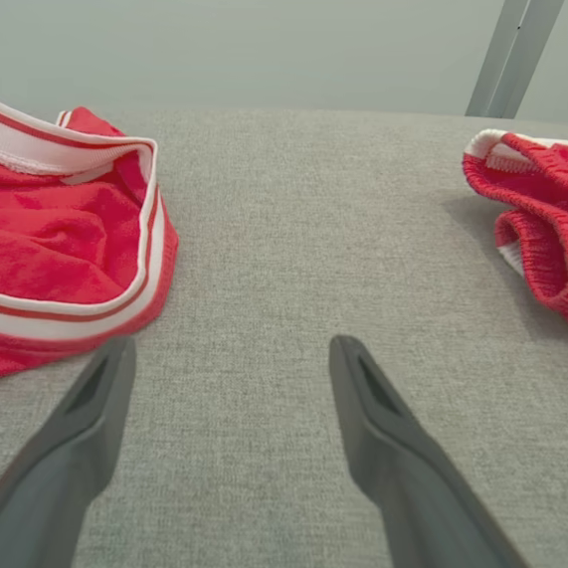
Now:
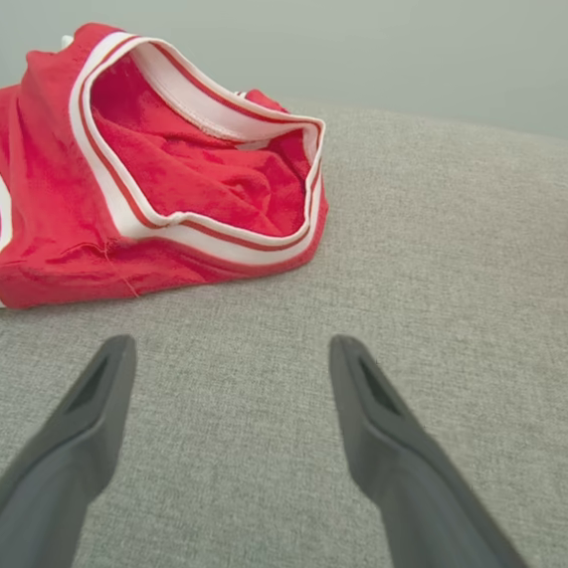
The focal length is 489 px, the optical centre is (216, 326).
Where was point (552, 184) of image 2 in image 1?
[432, 172]
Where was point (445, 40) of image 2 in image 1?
[314, 22]
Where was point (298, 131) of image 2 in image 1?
[133, 154]
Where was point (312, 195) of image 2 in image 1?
[151, 234]
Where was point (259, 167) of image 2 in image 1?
[87, 205]
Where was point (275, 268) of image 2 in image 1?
[111, 335]
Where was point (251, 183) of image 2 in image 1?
[77, 228]
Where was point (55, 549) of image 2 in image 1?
on the gripper
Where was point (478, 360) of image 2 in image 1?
hidden
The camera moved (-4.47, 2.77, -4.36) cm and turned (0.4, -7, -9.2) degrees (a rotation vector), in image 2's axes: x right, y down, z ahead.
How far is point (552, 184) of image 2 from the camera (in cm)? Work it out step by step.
Match in image 1: (432, 172)
Lens distortion: too large to triangulate
Depth ≈ 31.4 cm
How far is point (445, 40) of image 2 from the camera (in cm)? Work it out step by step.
Match in image 1: (314, 22)
Lens distortion: too large to triangulate
Depth ≈ 63.4 cm
